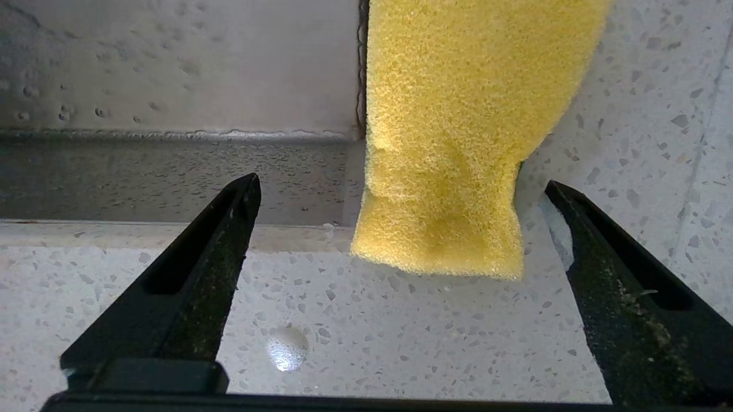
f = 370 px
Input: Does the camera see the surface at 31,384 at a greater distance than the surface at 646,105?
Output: Yes
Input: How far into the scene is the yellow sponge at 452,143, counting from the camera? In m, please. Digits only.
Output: 0.114
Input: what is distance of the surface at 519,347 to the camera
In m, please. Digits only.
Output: 0.152
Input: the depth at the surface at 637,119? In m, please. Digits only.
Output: 0.126
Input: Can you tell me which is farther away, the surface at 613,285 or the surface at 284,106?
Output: surface at 284,106
